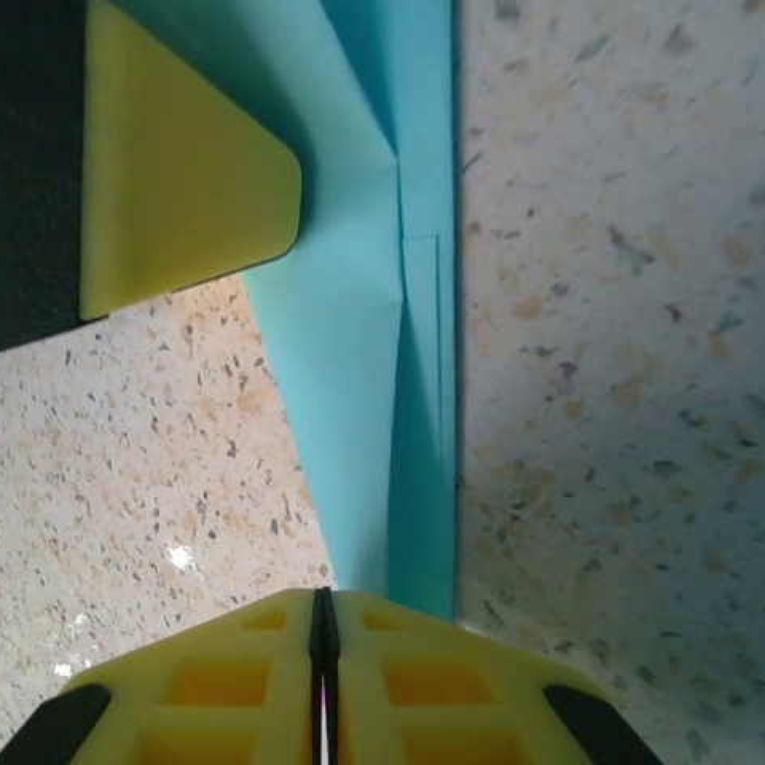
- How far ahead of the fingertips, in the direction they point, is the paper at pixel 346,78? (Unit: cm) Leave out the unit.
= 3.3
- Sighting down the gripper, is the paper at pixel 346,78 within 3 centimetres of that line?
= No.
